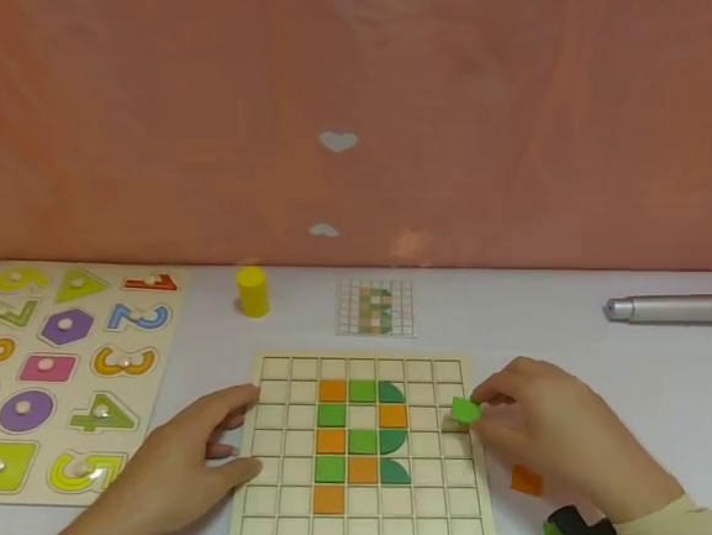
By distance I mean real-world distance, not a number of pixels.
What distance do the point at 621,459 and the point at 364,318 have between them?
0.30 metres

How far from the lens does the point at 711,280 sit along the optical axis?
691 millimetres

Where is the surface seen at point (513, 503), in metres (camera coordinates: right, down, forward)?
(0.138, 0.228, 0.494)

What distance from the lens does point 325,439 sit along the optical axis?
526 millimetres

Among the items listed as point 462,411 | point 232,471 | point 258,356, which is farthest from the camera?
point 258,356

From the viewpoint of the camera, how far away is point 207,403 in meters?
0.50

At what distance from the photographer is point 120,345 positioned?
58.6 centimetres

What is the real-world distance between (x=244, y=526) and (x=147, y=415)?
0.15m

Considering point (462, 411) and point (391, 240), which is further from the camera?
point (391, 240)

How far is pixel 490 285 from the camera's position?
679 mm

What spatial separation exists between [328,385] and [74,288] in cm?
30.1

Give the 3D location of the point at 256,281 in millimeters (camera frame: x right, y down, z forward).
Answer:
(-103, 16, 607)

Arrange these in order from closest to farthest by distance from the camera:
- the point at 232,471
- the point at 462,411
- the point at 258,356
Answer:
1. the point at 232,471
2. the point at 462,411
3. the point at 258,356

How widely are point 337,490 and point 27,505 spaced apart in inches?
10.11

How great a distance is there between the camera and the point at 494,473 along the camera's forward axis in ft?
1.69

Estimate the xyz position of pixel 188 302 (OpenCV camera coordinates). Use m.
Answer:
(-0.182, 0.042, 0.635)

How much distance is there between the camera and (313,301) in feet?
2.13

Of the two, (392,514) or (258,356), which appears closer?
(392,514)

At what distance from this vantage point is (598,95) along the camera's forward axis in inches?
18.74

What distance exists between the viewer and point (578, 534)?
0.43 m

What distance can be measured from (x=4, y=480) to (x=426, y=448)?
36.3 centimetres

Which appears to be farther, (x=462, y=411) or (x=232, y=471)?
(x=462, y=411)

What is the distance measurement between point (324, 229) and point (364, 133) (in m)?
0.15
